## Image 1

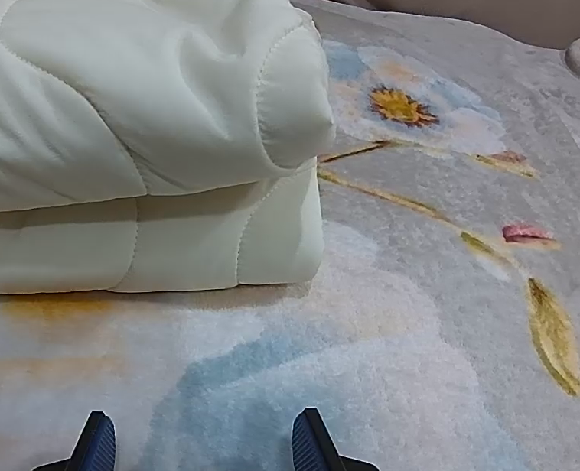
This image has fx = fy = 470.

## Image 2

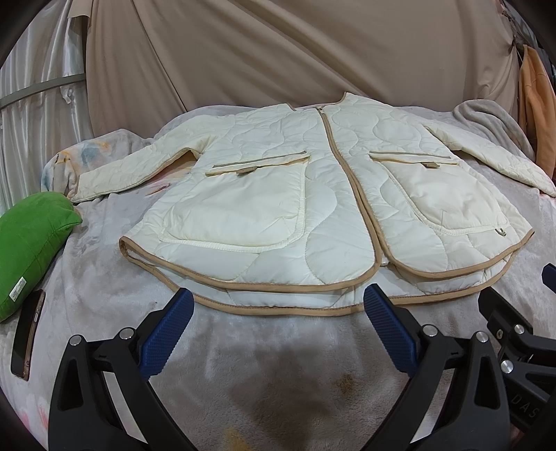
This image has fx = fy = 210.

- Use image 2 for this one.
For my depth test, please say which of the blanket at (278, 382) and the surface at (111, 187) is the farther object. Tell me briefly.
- The surface at (111, 187) is more distant.
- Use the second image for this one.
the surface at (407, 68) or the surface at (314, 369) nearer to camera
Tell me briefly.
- The closer one is the surface at (314, 369).
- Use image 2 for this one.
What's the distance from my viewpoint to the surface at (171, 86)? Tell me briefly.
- About 0.526 metres from the camera.
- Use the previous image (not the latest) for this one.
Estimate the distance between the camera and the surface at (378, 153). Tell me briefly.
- Roughly 0.294 metres.
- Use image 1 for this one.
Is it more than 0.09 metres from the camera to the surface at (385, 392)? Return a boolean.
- true
